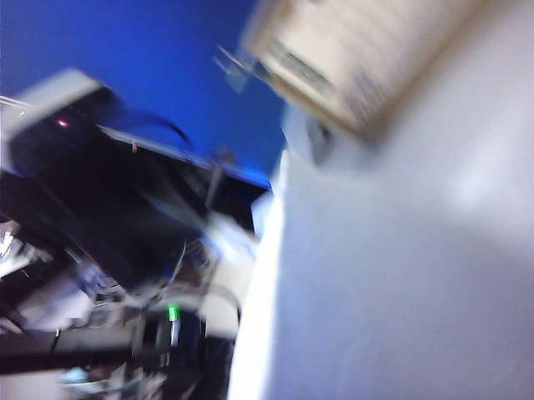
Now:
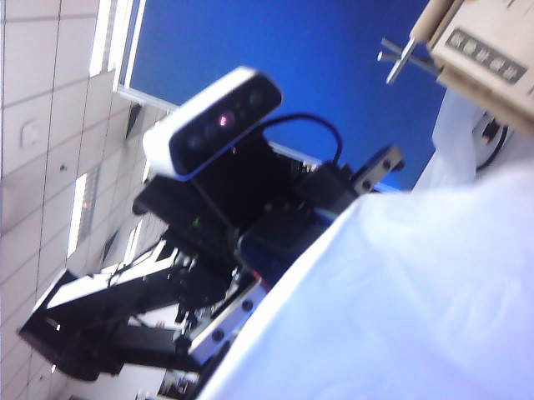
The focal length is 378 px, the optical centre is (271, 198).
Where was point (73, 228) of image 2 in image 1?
out of view
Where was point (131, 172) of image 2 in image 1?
out of view
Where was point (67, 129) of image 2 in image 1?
out of view
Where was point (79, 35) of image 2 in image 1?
out of view
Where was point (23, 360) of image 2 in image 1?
out of view
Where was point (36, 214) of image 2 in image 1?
out of view
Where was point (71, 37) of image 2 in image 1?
out of view
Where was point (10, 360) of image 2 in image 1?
out of view
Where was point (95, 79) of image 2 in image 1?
out of view
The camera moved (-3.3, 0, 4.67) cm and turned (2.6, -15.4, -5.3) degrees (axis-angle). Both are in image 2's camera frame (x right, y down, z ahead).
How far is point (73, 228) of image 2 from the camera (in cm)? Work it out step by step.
In image 1: out of view, so can't triangulate
Depth by eye ≈ 449.3 cm
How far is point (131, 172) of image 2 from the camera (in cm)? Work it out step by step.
In image 1: out of view, so can't triangulate
Depth by eye ≈ 556.2 cm
